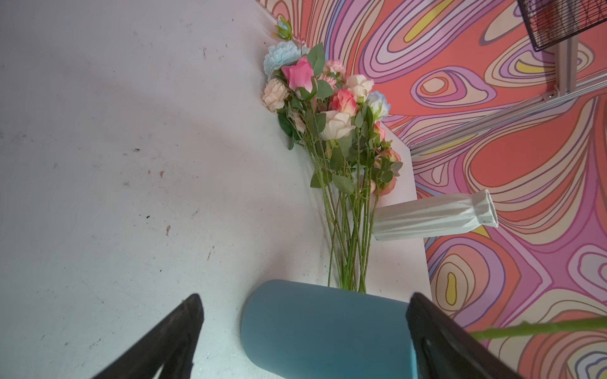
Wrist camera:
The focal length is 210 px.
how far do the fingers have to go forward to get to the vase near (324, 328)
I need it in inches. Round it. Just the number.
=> 2
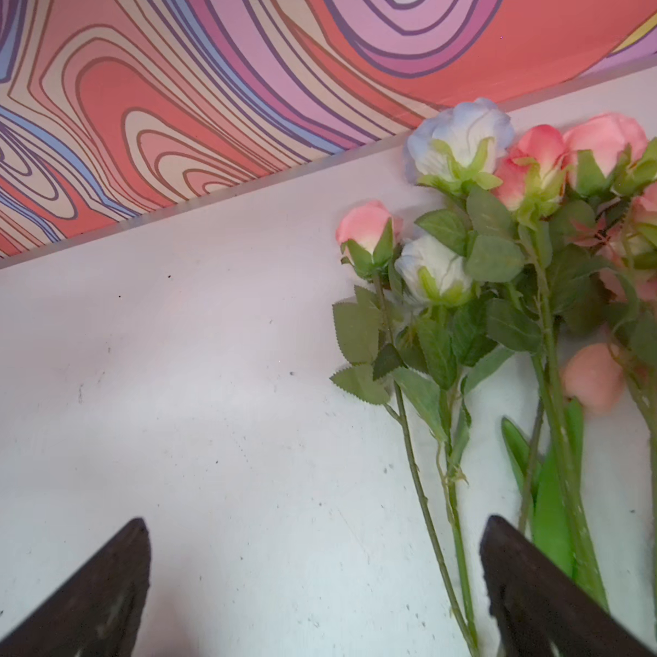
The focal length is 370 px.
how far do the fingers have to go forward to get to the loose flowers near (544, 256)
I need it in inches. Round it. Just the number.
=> 8
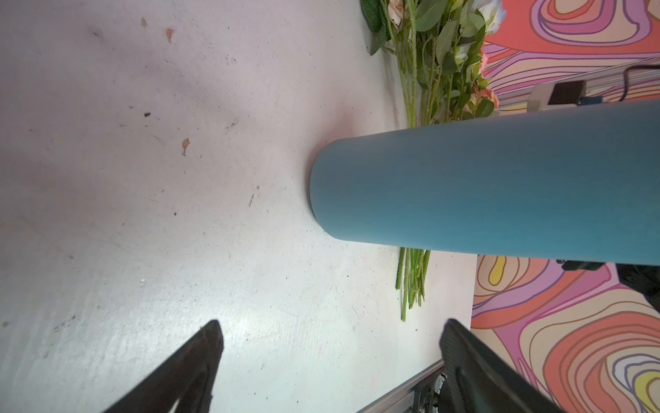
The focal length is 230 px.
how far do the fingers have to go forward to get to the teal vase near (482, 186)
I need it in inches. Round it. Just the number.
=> 2
